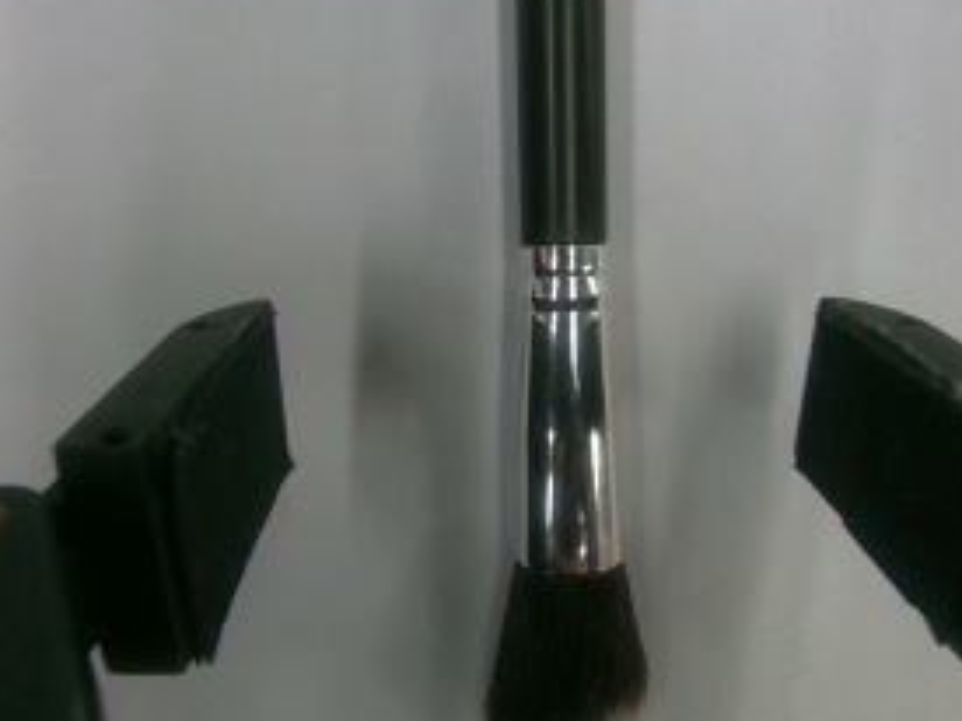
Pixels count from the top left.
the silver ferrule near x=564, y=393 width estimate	11mm.
